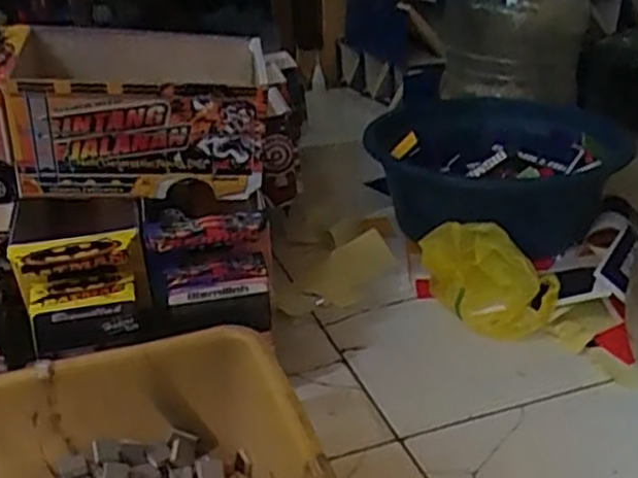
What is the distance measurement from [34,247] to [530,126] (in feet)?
2.359

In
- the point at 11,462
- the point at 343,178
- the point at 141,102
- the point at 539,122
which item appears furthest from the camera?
the point at 343,178

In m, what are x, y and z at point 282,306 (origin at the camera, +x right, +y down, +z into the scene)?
(-0.042, 0.079, 0.873)

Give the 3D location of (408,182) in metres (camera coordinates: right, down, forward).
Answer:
(0.126, -0.079, 1.048)

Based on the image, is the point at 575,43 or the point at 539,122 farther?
the point at 575,43

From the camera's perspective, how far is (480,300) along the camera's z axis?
837mm

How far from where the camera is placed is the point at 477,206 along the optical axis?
934mm

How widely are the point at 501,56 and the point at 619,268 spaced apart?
56.8 centimetres

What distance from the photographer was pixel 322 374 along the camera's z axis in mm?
782

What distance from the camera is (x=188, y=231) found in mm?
718

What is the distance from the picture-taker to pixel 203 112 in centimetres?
72.1

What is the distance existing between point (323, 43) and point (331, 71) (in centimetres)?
7.1

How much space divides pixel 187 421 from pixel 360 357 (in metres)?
0.228

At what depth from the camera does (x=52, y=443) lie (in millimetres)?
616

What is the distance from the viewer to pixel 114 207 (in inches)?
31.00

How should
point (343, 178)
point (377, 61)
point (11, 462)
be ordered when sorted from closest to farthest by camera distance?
point (11, 462) → point (343, 178) → point (377, 61)

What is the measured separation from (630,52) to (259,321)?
0.817 m

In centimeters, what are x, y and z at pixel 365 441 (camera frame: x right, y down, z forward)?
(4.3, 18.7, 68.8)

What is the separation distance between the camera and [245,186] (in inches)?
30.94

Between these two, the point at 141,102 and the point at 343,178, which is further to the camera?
the point at 343,178

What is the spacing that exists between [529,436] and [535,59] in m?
0.776

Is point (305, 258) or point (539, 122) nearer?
point (305, 258)

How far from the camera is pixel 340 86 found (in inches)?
69.36
